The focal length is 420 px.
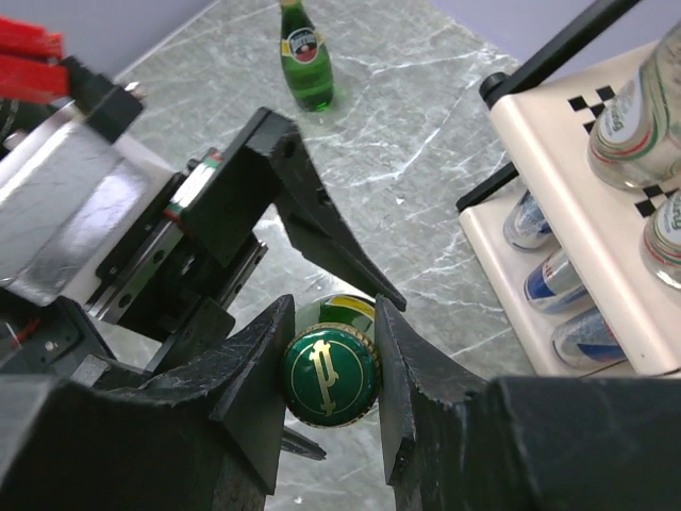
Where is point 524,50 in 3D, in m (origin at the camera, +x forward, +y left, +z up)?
(0.607, -0.257, 0.297)

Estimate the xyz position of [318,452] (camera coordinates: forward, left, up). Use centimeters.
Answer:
(20.8, 1.5, -10.0)

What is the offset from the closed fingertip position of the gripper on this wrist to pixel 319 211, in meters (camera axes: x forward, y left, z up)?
(0.046, 0.008, 0.038)

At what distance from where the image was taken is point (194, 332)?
198 millimetres

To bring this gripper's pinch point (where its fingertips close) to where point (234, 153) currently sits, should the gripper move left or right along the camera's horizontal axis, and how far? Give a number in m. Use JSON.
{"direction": "left", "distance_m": 0.039}

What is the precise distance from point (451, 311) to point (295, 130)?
0.392 metres

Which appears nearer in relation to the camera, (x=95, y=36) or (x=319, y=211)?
(x=319, y=211)

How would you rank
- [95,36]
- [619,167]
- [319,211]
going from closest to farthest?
1. [319,211]
2. [619,167]
3. [95,36]

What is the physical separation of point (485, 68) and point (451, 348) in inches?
16.48

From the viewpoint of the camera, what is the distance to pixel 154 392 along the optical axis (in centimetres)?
6.6

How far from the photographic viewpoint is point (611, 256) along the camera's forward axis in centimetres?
28.7

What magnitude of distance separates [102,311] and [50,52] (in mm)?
86

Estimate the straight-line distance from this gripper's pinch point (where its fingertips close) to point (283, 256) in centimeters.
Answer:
42.1

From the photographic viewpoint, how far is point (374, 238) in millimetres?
556

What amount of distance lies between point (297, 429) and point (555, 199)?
37.4cm

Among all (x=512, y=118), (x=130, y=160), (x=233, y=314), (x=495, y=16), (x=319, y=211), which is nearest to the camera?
(x=130, y=160)

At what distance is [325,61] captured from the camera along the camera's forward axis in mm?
557

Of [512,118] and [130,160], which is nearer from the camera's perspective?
[130,160]

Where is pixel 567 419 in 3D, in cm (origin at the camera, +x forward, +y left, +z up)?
(3.2, -1.7, -1.3)

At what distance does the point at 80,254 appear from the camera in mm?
112

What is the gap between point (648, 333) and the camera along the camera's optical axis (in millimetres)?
269

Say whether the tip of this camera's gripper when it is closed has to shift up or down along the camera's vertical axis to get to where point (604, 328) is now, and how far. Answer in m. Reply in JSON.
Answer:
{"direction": "down", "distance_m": 0.044}

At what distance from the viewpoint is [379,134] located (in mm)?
607

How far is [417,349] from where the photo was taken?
0.094 meters

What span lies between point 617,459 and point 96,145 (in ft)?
0.383

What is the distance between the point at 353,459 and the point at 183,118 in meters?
0.552
